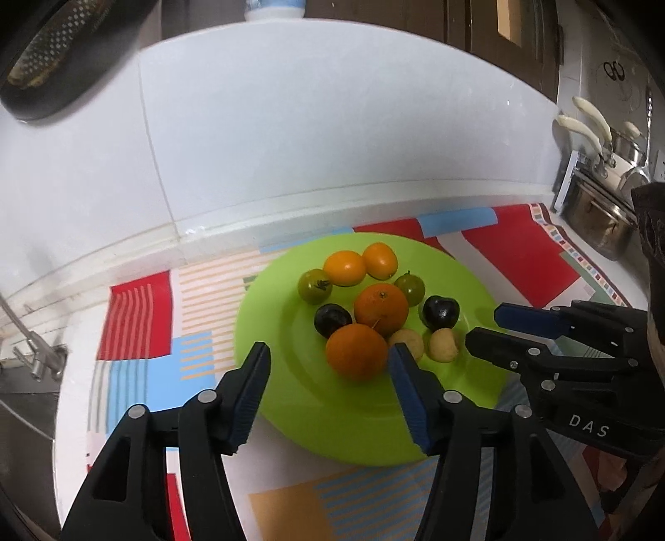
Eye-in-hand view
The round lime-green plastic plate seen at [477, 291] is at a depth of twenty-one centimetres.
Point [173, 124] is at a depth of sixteen centimetres.
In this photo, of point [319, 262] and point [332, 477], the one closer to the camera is point [332, 477].
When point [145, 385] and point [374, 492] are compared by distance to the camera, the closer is point [374, 492].
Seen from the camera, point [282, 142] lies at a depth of twenty-one centimetres.
